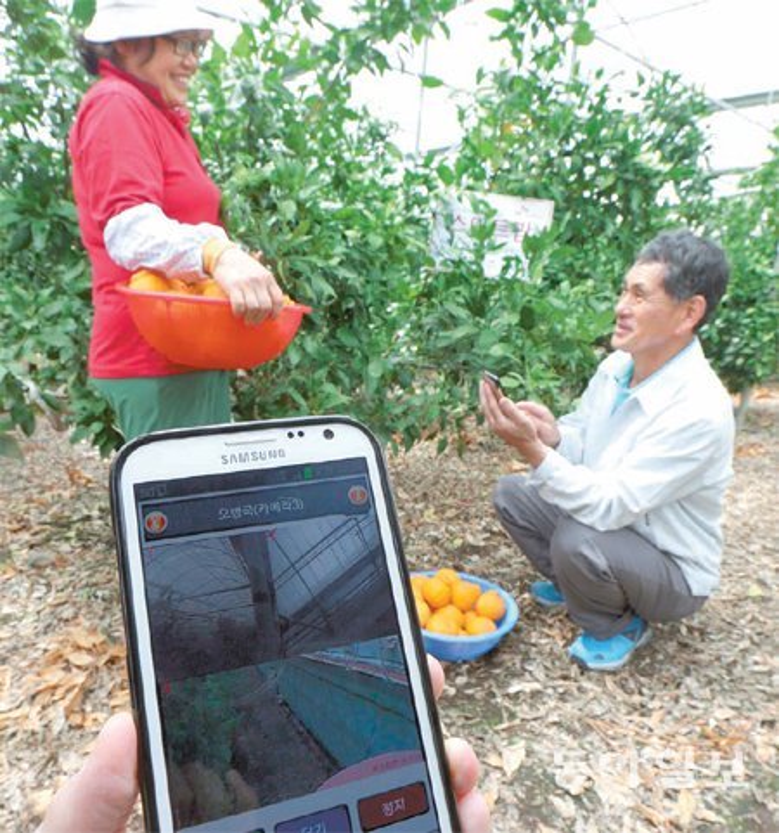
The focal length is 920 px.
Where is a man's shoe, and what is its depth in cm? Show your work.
Pixel: (610, 646)
Edges: (572, 658), (651, 631)
Apparent span = √((651 − 572)² + (658 − 631)²) = 83 px
True span ≈ 26.4 cm
Distance from the camera = focal length × true span / apparent span = 920 × 26.4 / 83 = 292.6 cm
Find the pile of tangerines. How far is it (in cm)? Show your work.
Pixel: (173, 284)
Edges: (130, 279), (224, 291)
Apparent span = √((224 − 130)² + (291 − 279)²) = 95 px
True span ≈ 20.0 cm
Distance from the camera = focal length × true span / apparent span = 920 × 20.0 / 95 = 193.7 cm
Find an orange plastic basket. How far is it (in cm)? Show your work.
Pixel: (210, 329)
Edges: (130, 314), (289, 343)
Apparent span = √((289 − 130)² + (343 − 314)²) = 162 px
True span ≈ 34.7 cm
Distance from the camera = focal length × true span / apparent span = 920 × 34.7 / 162 = 197.1 cm
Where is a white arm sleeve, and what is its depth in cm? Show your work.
Pixel: (158, 241)
Edges: (104, 232), (225, 239)
Apparent span = √((225 − 104)² + (239 − 232)²) = 121 px
True span ≈ 25.3 cm
Distance from the camera = focal length × true span / apparent span = 920 × 25.3 / 121 = 192.4 cm
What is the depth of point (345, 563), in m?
1.488
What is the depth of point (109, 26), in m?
2.006
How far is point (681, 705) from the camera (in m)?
2.717
